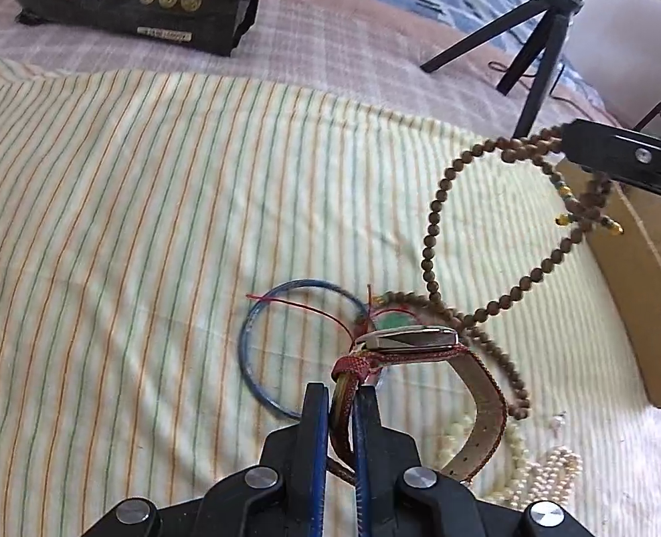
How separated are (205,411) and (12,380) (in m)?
0.092

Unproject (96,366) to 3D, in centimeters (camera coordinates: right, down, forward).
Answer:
(-10.2, 4.1, 15.5)

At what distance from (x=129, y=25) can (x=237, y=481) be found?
33.5 centimetres

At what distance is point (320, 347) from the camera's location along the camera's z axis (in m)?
0.198

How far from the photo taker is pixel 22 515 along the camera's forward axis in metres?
0.111

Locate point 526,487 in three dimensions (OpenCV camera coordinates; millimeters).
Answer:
(113, 125, 194)

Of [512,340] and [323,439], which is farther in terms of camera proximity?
[512,340]

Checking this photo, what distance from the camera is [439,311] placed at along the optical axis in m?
0.230

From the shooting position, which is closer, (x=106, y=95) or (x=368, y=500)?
(x=368, y=500)

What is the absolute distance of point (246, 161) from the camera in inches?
9.41

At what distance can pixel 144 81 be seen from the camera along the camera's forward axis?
9.51 inches

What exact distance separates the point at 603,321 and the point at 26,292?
0.392m

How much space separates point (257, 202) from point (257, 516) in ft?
0.604

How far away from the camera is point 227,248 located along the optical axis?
207 millimetres

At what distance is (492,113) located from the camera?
1.291ft

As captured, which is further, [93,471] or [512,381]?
[512,381]

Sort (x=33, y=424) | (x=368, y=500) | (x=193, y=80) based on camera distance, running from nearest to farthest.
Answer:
1. (x=368, y=500)
2. (x=33, y=424)
3. (x=193, y=80)

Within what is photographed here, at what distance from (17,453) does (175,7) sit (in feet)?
0.994

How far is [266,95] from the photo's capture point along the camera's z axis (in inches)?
10.83

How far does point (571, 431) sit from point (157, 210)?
0.286m

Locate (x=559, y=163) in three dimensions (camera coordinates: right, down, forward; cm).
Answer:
(22.6, -10.8, 35.6)

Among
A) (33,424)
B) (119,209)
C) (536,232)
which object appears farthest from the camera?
(536,232)

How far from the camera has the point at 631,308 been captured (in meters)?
0.285
